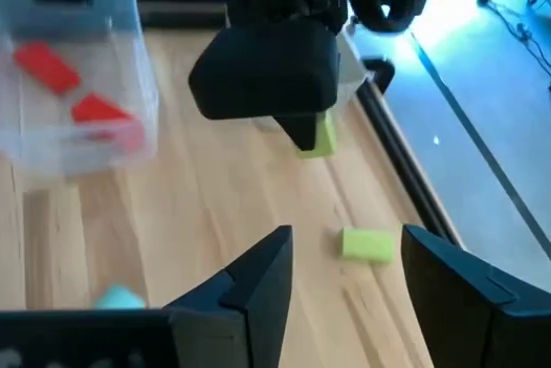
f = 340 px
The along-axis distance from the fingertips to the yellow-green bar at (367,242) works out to 23.7 cm.
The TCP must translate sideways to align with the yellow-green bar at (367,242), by 4.3 cm right.
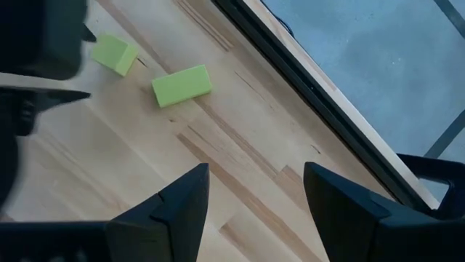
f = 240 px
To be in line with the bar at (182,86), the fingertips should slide 7.1 cm left.
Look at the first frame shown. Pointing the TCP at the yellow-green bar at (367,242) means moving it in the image down.
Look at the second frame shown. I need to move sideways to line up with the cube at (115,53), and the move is 13.2 cm left.
